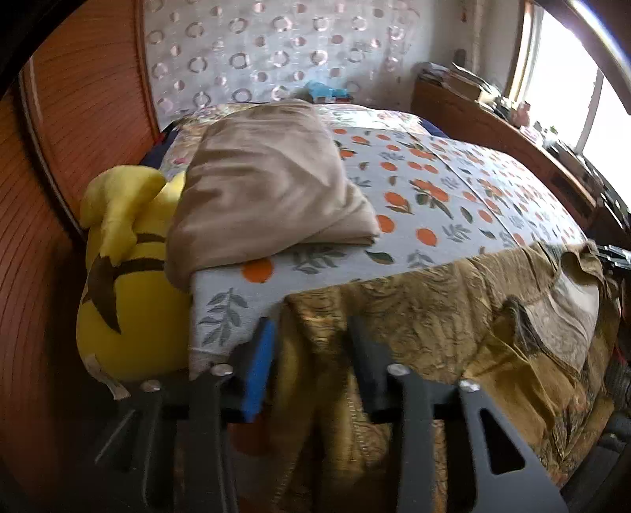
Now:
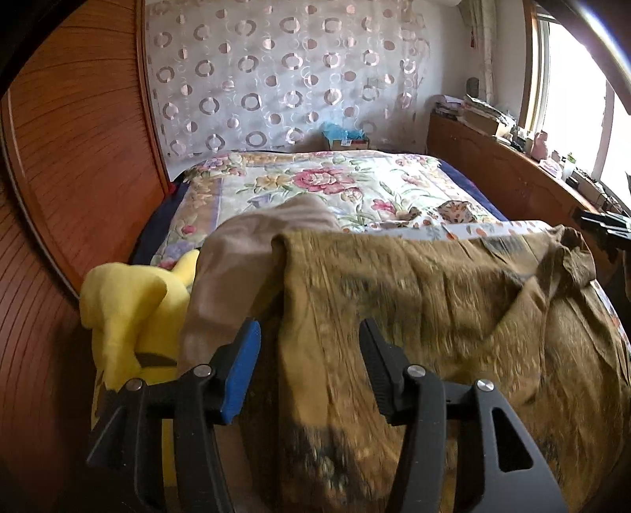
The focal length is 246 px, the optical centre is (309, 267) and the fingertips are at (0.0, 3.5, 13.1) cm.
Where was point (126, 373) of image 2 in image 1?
[122, 243]
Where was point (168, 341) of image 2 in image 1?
[164, 224]
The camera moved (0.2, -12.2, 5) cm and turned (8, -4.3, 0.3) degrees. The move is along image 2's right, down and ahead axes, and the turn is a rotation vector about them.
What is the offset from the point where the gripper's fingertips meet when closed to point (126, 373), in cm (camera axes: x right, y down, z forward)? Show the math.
In image 1: (122, 243)
Lens distortion: too large to triangulate
Depth by eye ≈ 21.2 cm
Right of the camera ≈ -21.9 cm
Down from the camera ≈ 12.7 cm
From the fingertips = (right, down, depth) - fingertips = (-21.9, 12.7, 21.2) - (0.0, 3.5, 13.1) = (-21.9, 9.2, 8.1) cm
Would closing now pinch that exact spot? no
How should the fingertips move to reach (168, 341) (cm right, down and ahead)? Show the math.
In image 1: (164, 224)
Lens distortion: too large to triangulate
Depth by eye ≈ 29.0 cm
Right of the camera ≈ -19.5 cm
Down from the camera ≈ 10.3 cm
From the fingertips = (right, down, depth) - fingertips = (-19.5, 10.3, 29.0) - (0.0, 3.5, 13.1) = (-19.5, 6.8, 15.9) cm
Would closing now pinch that exact spot? no
